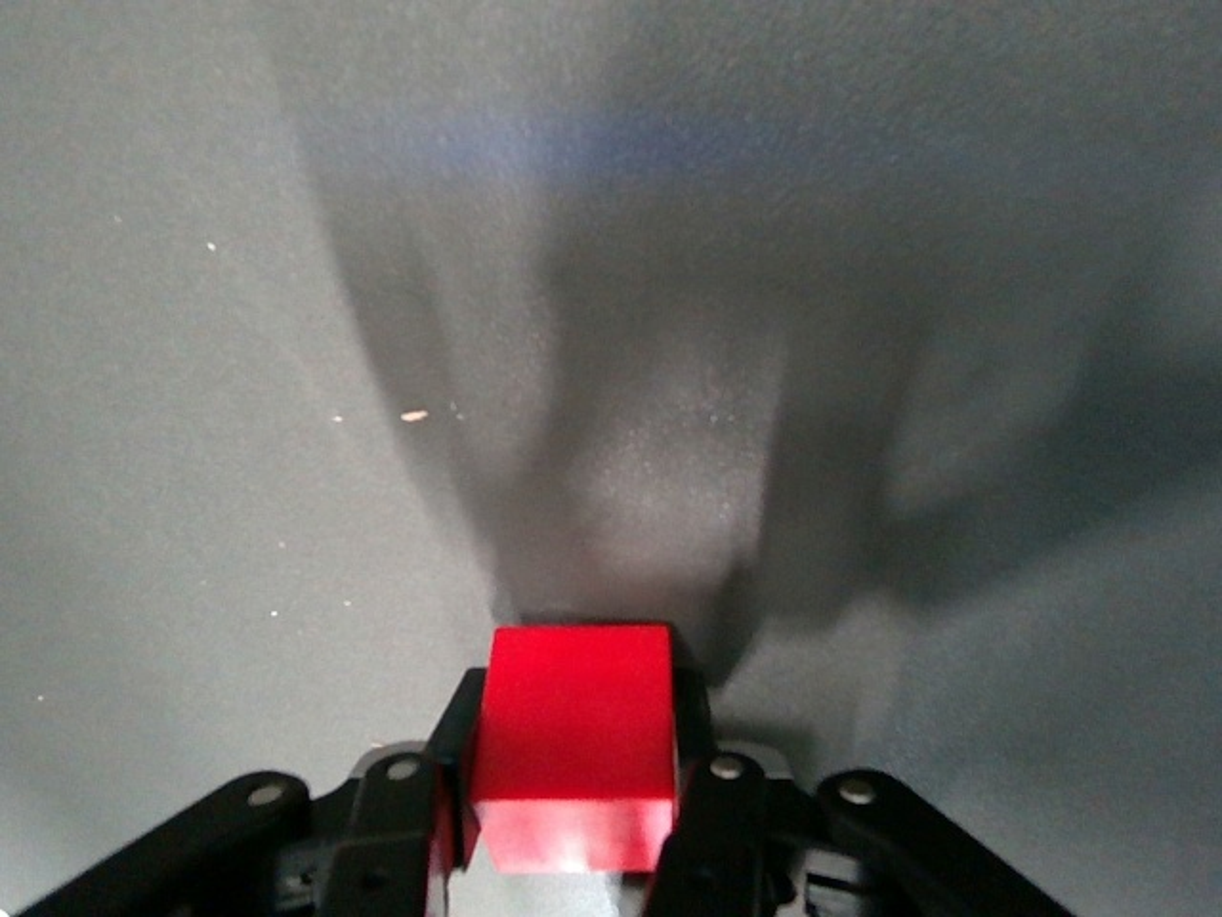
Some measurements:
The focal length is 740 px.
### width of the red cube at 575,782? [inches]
Approx. 1.3 inches.

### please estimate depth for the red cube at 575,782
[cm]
Approx. 11.9 centimeters.

